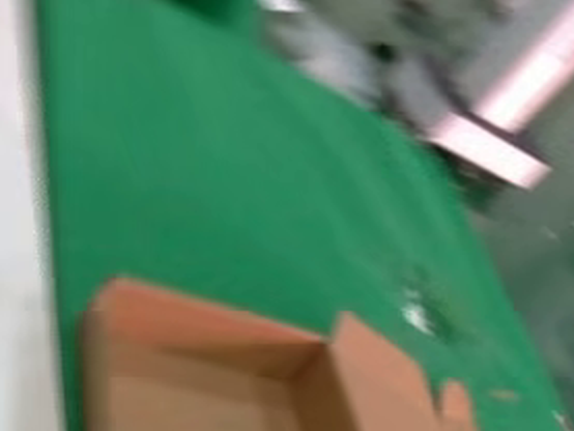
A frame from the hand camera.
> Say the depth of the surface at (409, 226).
Around 97.7 centimetres.
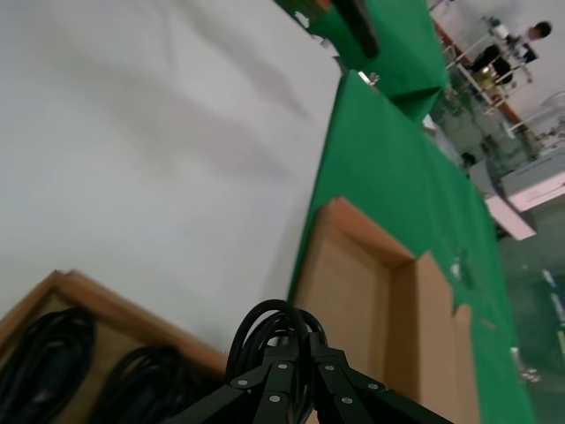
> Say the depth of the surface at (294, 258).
Around 46.3 centimetres.
